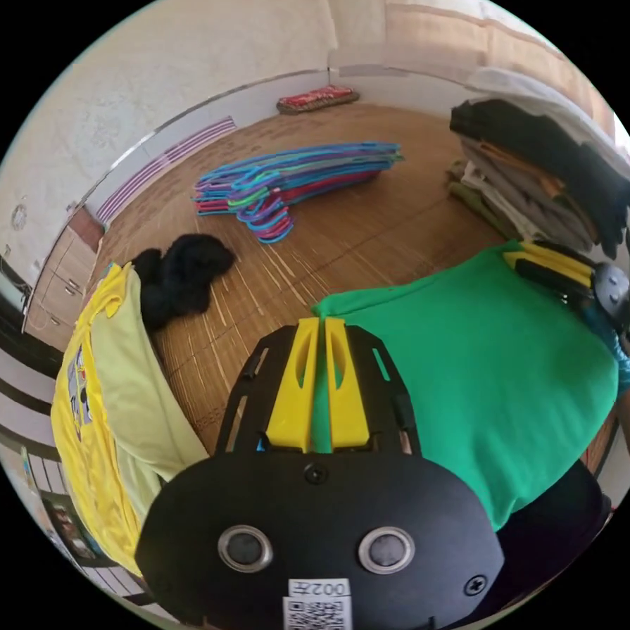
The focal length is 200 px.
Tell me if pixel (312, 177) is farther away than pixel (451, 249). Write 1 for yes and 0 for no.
1
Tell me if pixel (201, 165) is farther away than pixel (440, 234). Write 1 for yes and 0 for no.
1
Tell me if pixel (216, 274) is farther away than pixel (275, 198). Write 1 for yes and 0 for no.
1
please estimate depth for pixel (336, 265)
30.7 centimeters
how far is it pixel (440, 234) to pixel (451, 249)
4.2 centimeters
